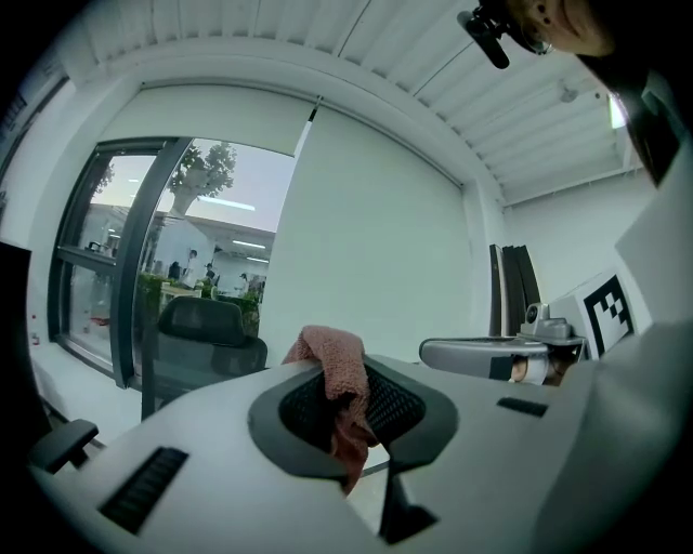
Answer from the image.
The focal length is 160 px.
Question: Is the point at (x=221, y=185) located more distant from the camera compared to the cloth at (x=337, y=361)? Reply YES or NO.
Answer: YES

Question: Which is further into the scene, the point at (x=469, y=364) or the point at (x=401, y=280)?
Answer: point at (x=401, y=280)

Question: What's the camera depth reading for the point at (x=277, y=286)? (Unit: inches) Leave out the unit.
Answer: 29.9

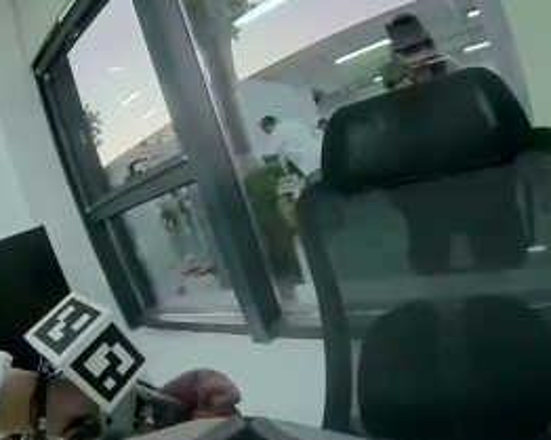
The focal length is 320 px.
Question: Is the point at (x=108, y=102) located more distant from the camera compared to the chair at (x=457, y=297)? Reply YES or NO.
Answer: YES

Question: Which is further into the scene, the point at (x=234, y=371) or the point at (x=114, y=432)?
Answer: point at (x=234, y=371)

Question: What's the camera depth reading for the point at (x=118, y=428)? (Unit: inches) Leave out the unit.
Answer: 9.2

